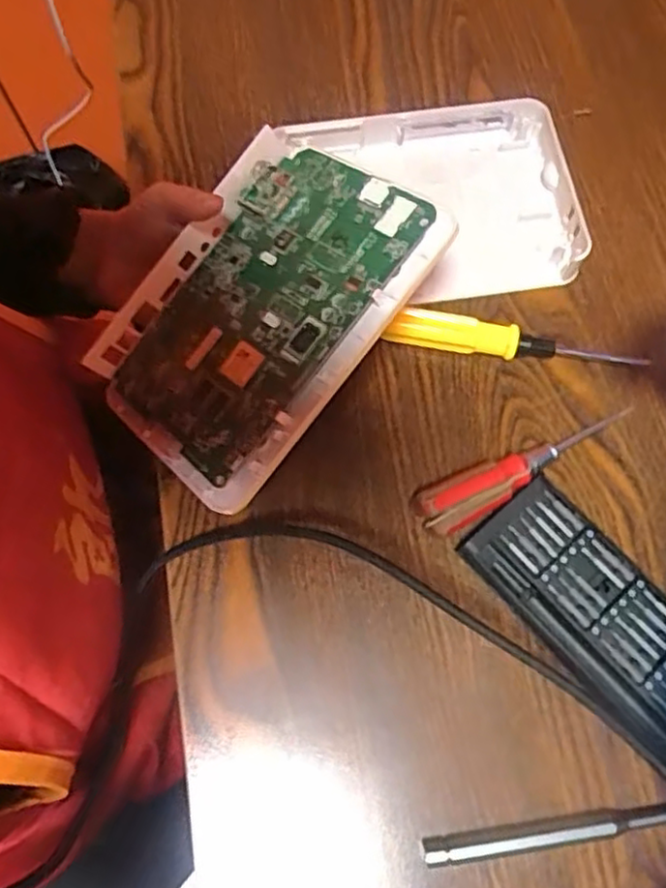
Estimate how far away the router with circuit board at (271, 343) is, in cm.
34.1
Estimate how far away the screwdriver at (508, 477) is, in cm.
37.2
